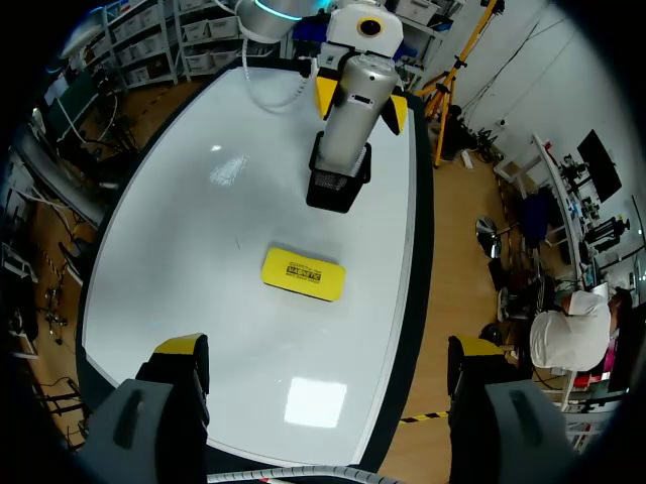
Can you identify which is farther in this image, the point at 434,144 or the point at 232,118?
the point at 434,144

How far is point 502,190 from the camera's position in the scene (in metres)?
1.68

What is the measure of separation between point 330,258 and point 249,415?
0.908ft

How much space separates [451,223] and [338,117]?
4.984 feet

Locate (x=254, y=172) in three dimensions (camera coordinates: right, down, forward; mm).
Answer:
(-129, -130, 342)

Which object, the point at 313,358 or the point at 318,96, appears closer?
the point at 318,96

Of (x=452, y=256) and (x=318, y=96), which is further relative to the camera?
(x=452, y=256)

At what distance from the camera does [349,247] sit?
330 millimetres

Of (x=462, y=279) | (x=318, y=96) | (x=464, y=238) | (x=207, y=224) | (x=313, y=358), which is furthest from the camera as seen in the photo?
(x=464, y=238)

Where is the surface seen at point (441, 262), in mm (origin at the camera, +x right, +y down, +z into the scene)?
(756, 105, 1278)

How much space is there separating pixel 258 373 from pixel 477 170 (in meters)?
2.39

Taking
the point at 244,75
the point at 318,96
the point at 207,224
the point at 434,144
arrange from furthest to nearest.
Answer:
the point at 434,144 > the point at 244,75 > the point at 207,224 > the point at 318,96

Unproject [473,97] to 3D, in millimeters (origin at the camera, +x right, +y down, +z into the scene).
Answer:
(1610, -1655, 1488)

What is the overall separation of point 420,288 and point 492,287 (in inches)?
59.64

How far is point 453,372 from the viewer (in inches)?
2.58

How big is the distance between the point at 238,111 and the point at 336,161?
0.33 meters

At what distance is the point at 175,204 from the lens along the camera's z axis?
0.981ft

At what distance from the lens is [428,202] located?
393 mm

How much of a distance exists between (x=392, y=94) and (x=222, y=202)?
29.3cm

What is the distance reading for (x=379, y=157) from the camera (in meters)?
0.40

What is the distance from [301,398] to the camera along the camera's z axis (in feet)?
0.81

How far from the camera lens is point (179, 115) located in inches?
14.22

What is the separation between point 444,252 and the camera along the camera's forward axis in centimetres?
130.6
